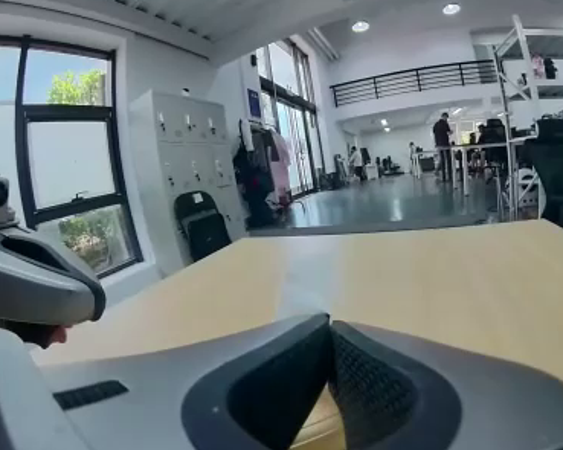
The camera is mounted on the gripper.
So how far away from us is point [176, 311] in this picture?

Looking through the camera, point [176, 311] is about 43.3 centimeters away.

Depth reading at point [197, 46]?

The camera depth at point [197, 46] is 230.7 centimeters.

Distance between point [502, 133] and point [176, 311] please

The distance of point [502, 133] from point [176, 311] is about 457.2 centimeters.

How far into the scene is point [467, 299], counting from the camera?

From the viewpoint of this photo, point [467, 299] is 25.4 centimeters away.

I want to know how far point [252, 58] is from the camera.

Point [252, 58] is at a depth of 333.5 centimeters.

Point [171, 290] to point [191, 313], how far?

Point [171, 290] and point [191, 313] are 14.7 centimeters apart.

